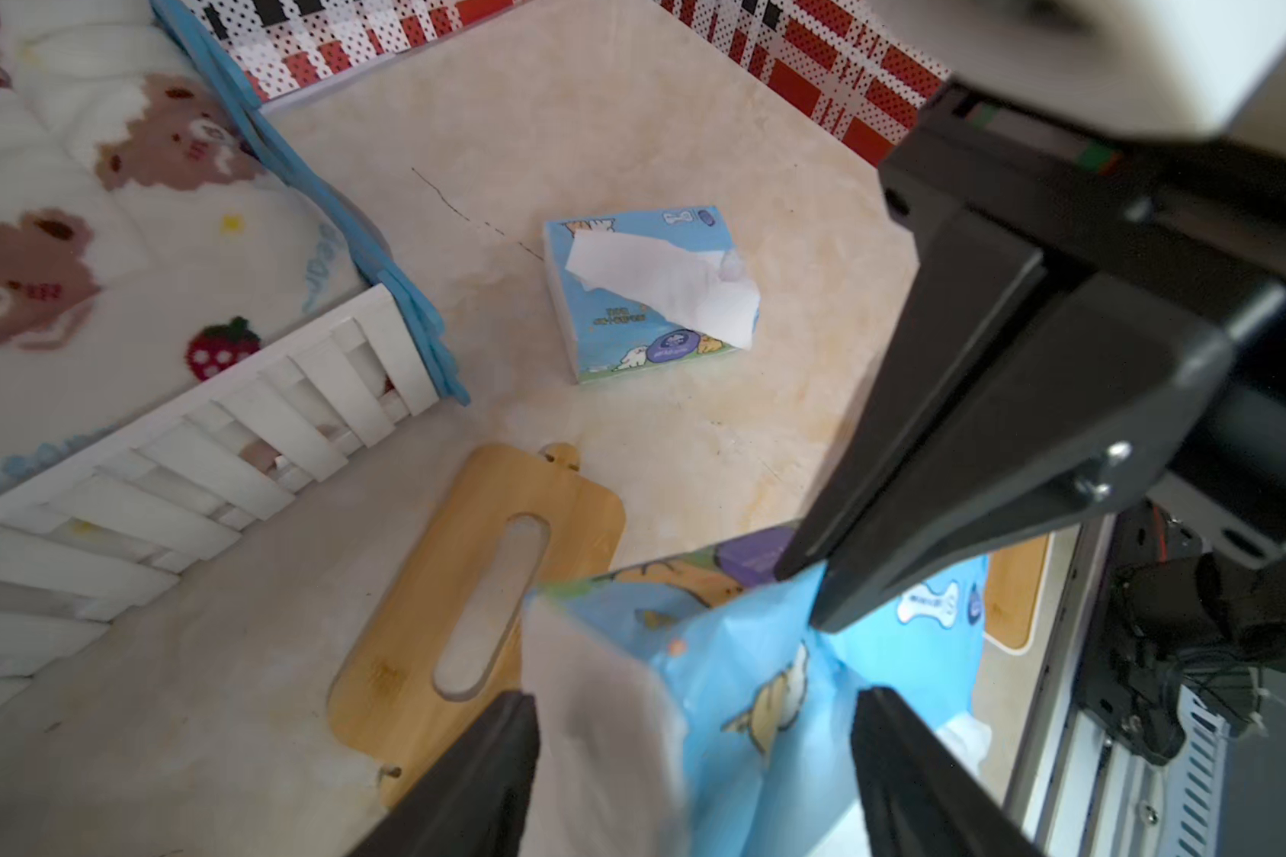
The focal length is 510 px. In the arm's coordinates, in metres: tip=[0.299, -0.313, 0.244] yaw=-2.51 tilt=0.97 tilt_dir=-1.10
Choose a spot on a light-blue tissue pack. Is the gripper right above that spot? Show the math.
Light-blue tissue pack: at (761, 679)
Where the gripper would land: (691, 719)
Offset right in the image ~ 0.012 m
Offset up in the image ~ 0.006 m
Image right, in the arm's axes = (cos(yaw), sin(yaw)) = (cos(-2.51), sin(-2.51)) = (-0.807, -0.590)
Image up, in the arm's axes = (-sin(yaw), cos(yaw)) = (0.590, -0.807)
Move = offset right * image right + offset up * image up = 0.012 * (-0.807, -0.590) + 0.006 * (0.590, -0.807) = (-0.006, -0.012) m
Goal = tip + move = (0.299, -0.313) + (-0.006, -0.012) = (0.293, -0.325) m
Distance to move = sqrt((-0.006)**2 + (-0.012)**2) = 0.013 m
Lined up (within 0.02 m)? 0.013 < 0.02, so yes
